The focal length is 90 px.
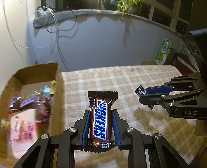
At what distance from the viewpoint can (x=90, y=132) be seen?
0.312ft

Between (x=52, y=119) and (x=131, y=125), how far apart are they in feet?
0.523

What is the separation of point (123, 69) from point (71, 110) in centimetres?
22.1

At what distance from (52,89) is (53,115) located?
0.344 ft

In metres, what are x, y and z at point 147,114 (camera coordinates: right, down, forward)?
(0.110, 0.076, 0.206)

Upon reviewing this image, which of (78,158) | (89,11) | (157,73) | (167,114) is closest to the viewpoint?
(78,158)

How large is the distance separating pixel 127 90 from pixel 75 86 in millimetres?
144

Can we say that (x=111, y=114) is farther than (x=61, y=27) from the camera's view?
No

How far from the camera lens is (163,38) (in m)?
0.721

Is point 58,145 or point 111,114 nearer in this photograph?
point 58,145

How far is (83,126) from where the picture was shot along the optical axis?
0.083 metres

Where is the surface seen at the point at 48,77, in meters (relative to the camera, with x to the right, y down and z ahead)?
(-0.162, -0.021, 0.243)

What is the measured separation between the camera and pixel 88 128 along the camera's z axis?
0.303ft

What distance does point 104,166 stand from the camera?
0.118 m

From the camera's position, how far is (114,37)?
2.082ft

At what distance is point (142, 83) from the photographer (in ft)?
0.935

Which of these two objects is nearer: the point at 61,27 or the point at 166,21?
the point at 61,27

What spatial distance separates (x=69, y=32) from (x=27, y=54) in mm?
307

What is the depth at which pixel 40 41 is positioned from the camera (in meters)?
0.482

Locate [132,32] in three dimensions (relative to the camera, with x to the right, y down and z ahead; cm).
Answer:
(22.8, -40.9, 63.4)

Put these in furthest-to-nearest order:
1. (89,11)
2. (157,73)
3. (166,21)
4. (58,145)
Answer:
1. (166,21)
2. (89,11)
3. (157,73)
4. (58,145)

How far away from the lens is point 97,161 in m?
0.125

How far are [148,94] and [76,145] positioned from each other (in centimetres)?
13.4
